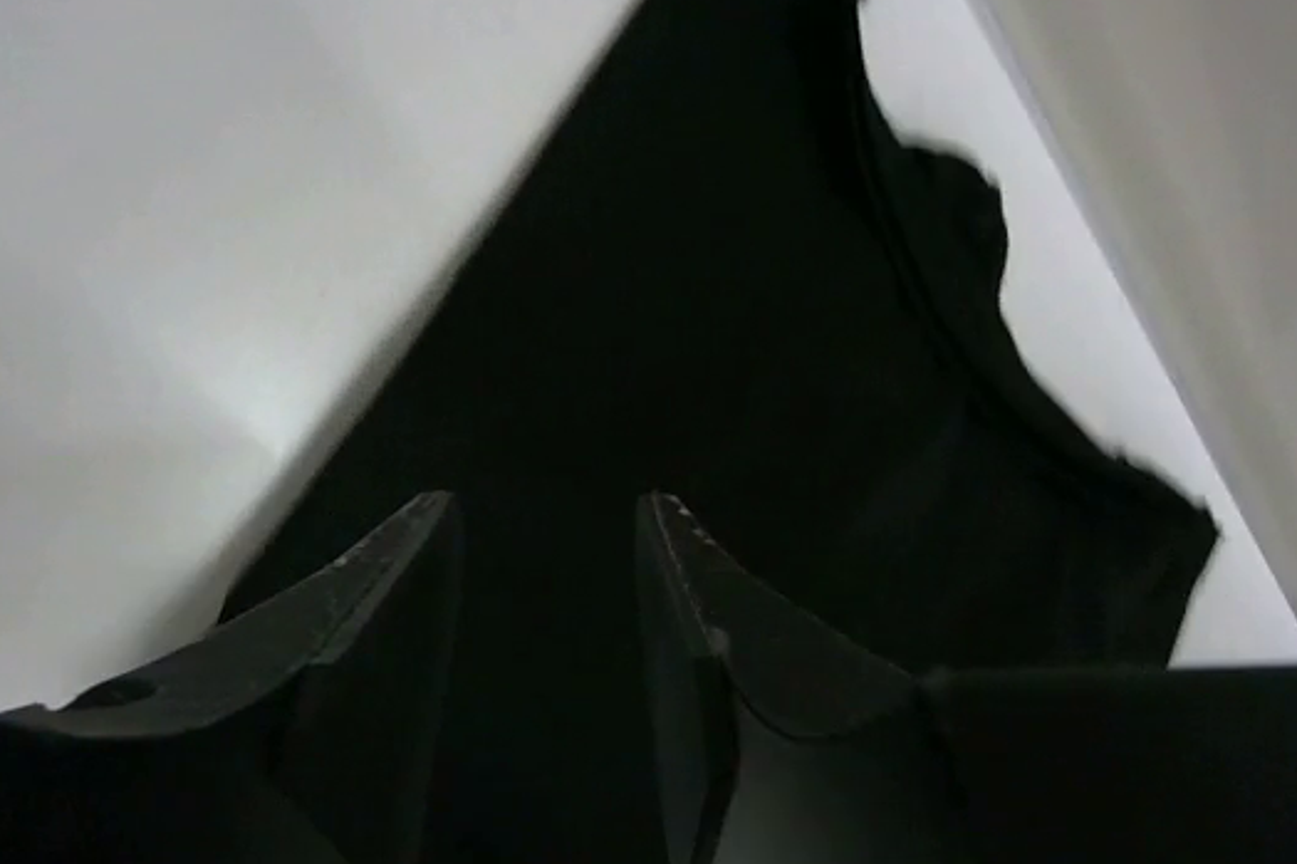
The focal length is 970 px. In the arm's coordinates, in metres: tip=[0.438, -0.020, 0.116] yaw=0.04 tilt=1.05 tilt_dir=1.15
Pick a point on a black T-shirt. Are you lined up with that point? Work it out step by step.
Black T-shirt: pixel (726, 303)
Spot straight below the gripper: (296, 484)
Offset right in the picture: about 0.135 m
Offset up in the picture: about 0.051 m
Picture right, in the arm's axes = (cos(yaw), sin(yaw)) = (cos(0.04), sin(0.04)) = (0.999, 0.040)
Picture up, in the arm's axes = (-sin(yaw), cos(yaw)) = (-0.040, 0.999)
Move = offset right * picture right + offset up * picture up = 0.135 * (0.999, 0.040) + 0.051 * (-0.040, 0.999) = (0.133, 0.056) m
Goal = tip + move = (0.438, -0.020) + (0.133, 0.056) = (0.571, 0.036) m
Length of the move = sqrt(0.133^2 + 0.056^2) = 0.144 m
Lined up (within 0.02 m)? 0.144 >= 0.02, so no
